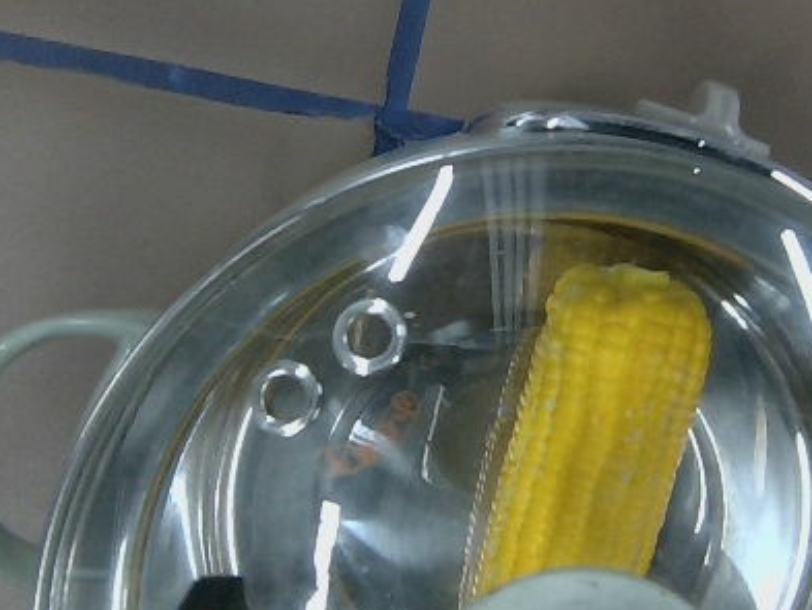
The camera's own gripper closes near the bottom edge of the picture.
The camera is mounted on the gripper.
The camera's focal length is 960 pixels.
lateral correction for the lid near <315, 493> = left
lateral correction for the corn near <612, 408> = right
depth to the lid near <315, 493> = 0.300 m
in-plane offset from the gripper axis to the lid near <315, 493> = 0.059 m left; 0.034 m down
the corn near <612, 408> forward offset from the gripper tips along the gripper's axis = 0.103 m
